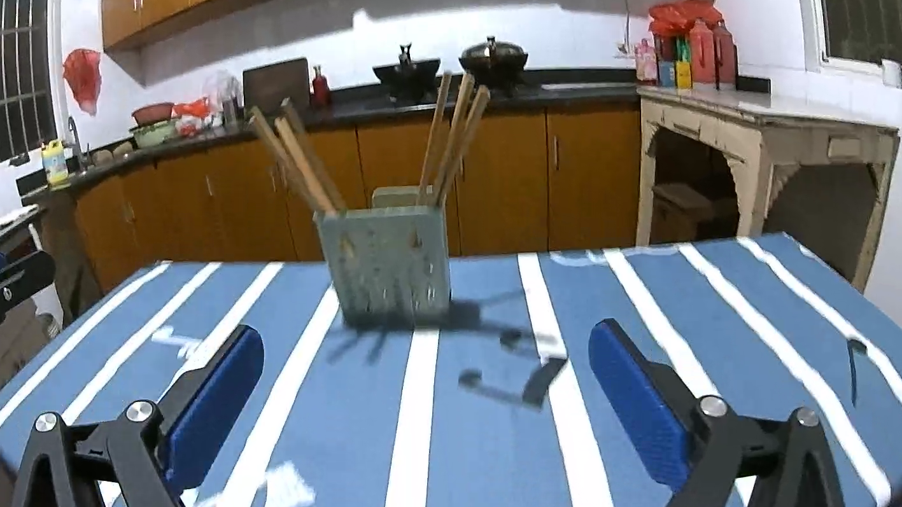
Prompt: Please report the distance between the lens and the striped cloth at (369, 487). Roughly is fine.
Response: 23 cm

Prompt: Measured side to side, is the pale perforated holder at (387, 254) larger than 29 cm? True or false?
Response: False

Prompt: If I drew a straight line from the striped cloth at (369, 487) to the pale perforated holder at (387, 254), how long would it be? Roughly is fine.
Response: 22 cm

